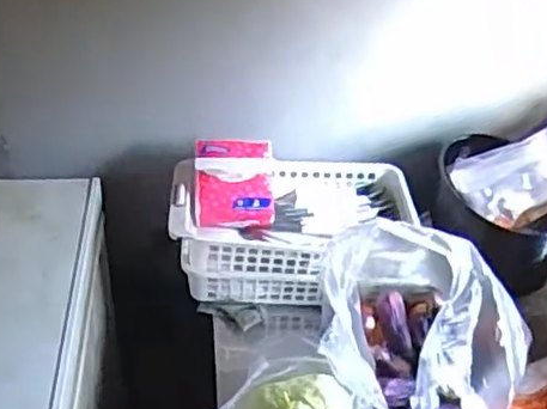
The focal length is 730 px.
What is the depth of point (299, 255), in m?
0.88
